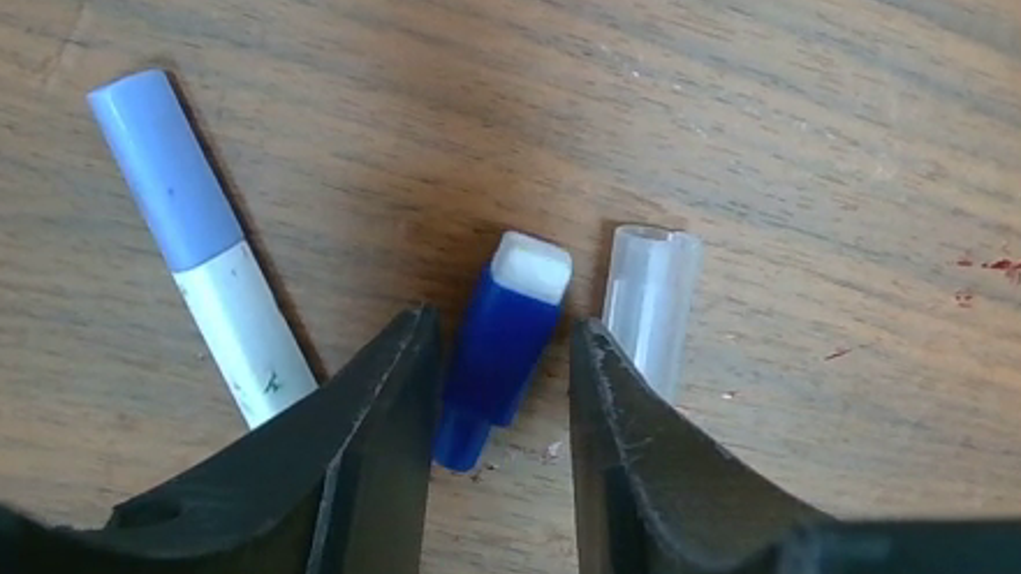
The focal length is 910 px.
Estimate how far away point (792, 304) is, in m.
0.161
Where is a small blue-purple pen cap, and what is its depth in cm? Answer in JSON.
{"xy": [515, 311], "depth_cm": 14.4}
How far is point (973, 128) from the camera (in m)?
0.158
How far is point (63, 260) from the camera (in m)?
0.147
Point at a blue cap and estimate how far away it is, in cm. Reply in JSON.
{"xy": [137, 109], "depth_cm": 13.5}
